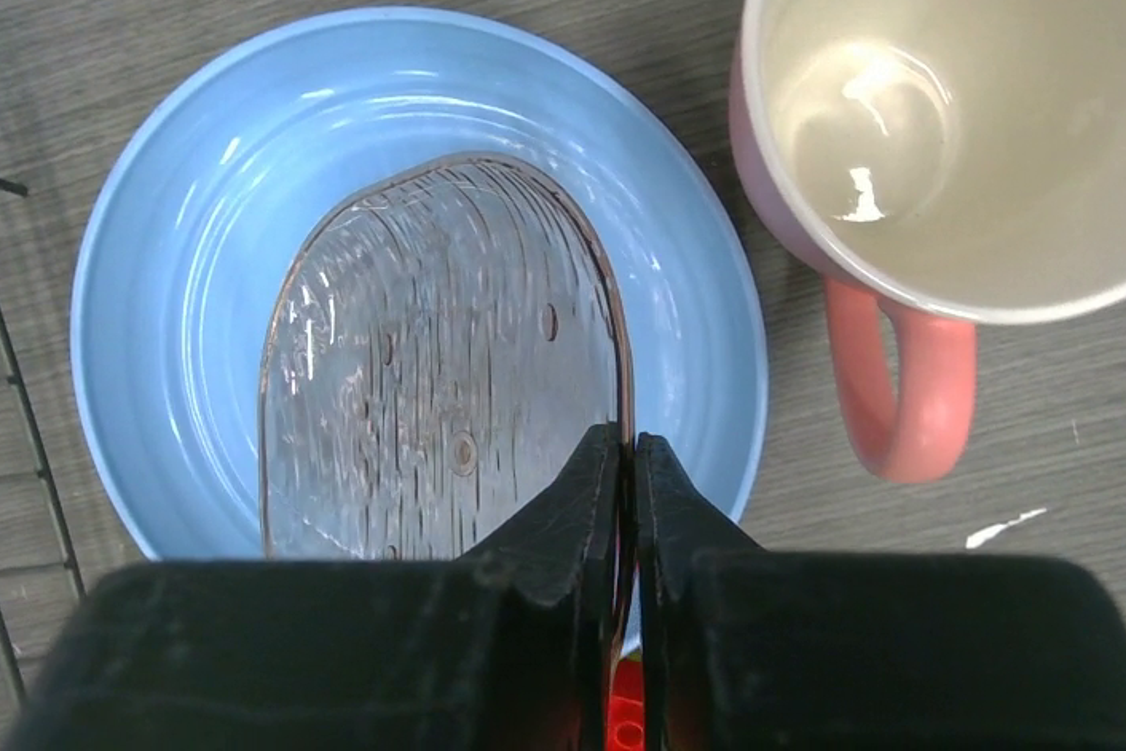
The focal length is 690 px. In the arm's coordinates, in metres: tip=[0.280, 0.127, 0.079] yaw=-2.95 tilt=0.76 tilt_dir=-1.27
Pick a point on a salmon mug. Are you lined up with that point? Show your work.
Salmon mug: pixel (1005, 141)
Going straight down, the gripper lands at: (651, 398)
Error right in the picture ≈ 0.089 m
Error up in the picture ≈ 0.071 m
Picture right, in the arm's axes = (cos(yaw), sin(yaw)) = (cos(-2.95), sin(-2.95)) = (-0.982, -0.190)
Picture up, in the arm's axes = (-sin(yaw), cos(yaw)) = (0.190, -0.982)
Move = error right × picture right + error up × picture up = 0.089 × (-0.982, -0.190) + 0.071 × (0.190, -0.982) = (-0.074, -0.087) m
Goal = tip + move = (0.280, 0.127) + (-0.074, -0.087) = (0.206, 0.040) m
Length of the move = √((-0.074)² + (-0.087)²) = 0.114 m
Lined up (within 0.02 m)? 0.114 ≥ 0.02, so no
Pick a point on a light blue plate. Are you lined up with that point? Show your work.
Light blue plate: pixel (366, 90)
Going straight down, the gripper lands at: (651, 398)
Error right in the picture ≈ -0.078 m
Error up in the picture ≈ 0.088 m
Picture right, in the arm's axes = (cos(yaw), sin(yaw)) = (cos(-2.95), sin(-2.95)) = (-0.982, -0.190)
Picture up, in the arm's axes = (-sin(yaw), cos(yaw)) = (0.190, -0.982)
Move = error right × picture right + error up × picture up = -0.078 × (-0.982, -0.190) + 0.088 × (0.190, -0.982) = (0.093, -0.072) m
Goal = tip + move = (0.280, 0.127) + (0.093, -0.072) = (0.373, 0.055) m
Length of the move = √(0.093² + (-0.072)²) = 0.118 m
Lined up (within 0.02 m)? 0.118 ≥ 0.02, so no
